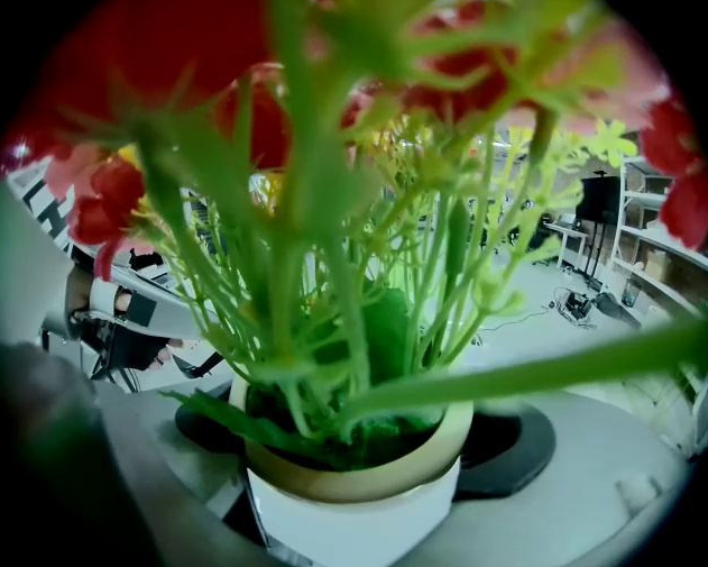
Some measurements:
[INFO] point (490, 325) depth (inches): 41.2
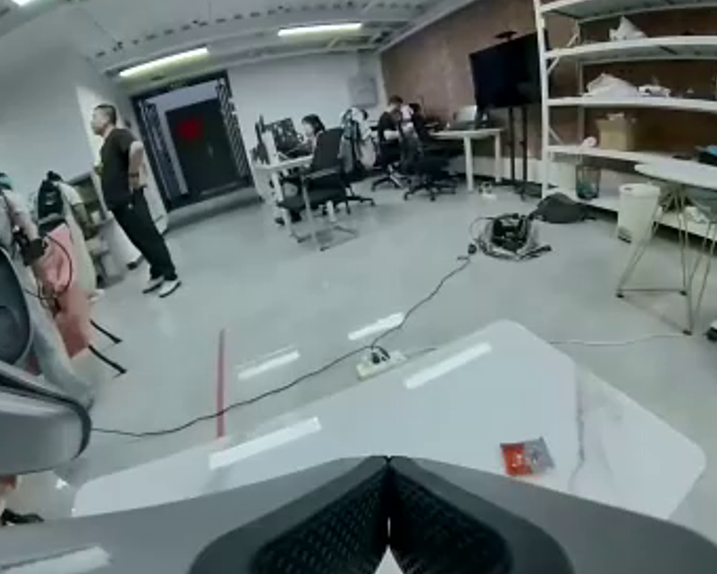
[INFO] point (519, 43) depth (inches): 100.7
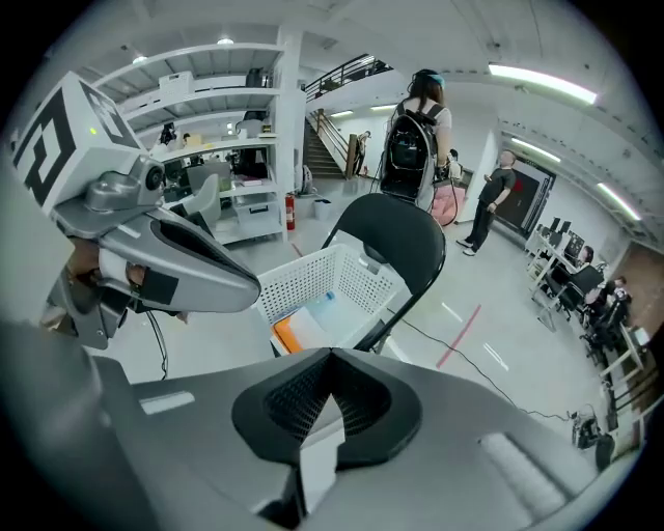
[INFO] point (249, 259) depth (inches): 55.8
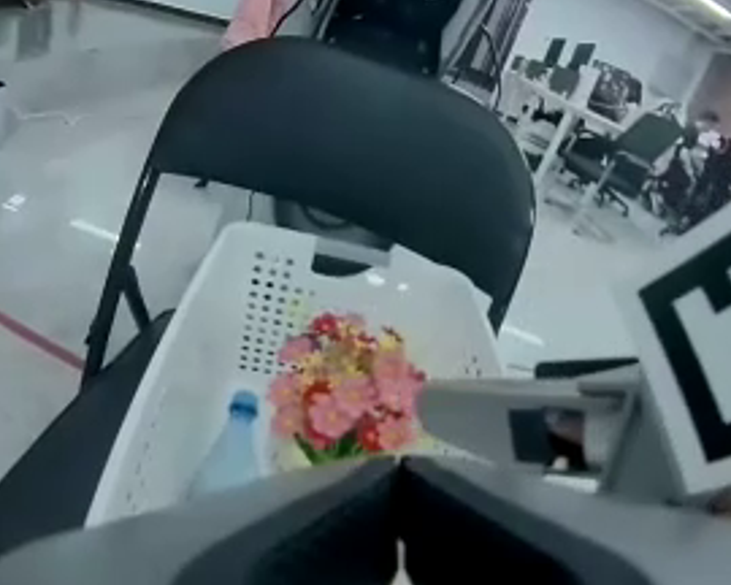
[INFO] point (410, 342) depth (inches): 18.4
